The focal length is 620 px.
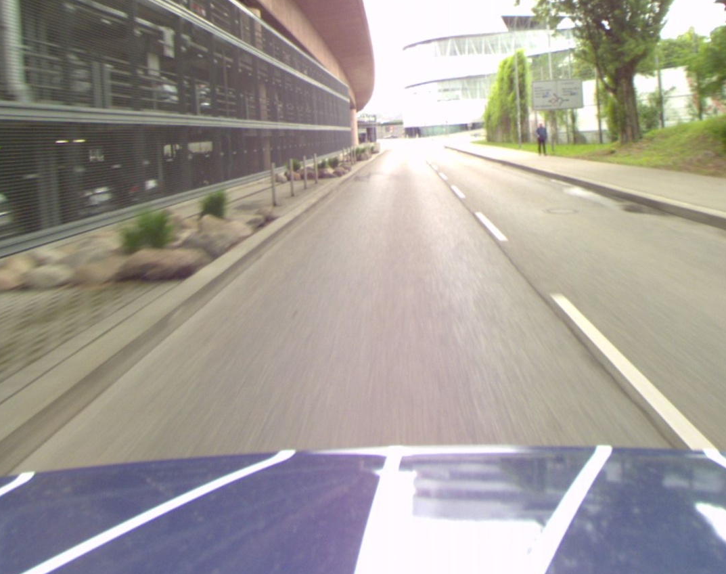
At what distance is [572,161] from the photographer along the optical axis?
2644cm

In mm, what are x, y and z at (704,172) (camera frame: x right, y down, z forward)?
(9490, -3083, 16339)

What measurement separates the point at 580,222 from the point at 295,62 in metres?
20.6

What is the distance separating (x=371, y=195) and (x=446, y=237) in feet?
23.5

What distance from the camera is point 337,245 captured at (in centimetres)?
965

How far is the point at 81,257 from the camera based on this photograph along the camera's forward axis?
856 centimetres

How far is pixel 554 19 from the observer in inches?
1076

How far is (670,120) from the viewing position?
31227 millimetres

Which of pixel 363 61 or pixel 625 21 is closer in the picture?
pixel 625 21

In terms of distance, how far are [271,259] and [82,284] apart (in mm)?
2752

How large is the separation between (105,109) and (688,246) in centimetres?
977

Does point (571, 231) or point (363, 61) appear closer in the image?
point (571, 231)

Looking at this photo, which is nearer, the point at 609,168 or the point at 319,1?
the point at 609,168

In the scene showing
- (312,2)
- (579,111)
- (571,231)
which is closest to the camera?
(571,231)

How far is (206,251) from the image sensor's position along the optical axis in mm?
8004

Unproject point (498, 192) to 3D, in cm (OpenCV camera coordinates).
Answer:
(374, -255, 1660)

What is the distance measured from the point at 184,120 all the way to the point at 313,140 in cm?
1862

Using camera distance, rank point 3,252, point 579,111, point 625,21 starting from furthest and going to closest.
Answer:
point 579,111, point 625,21, point 3,252

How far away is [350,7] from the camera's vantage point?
125 feet

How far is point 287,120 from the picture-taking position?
25944 millimetres

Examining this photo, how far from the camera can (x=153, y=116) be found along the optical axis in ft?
41.4

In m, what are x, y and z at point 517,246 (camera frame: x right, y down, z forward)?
(2.27, -0.59, 8.95)

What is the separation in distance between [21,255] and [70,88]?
2.98 metres
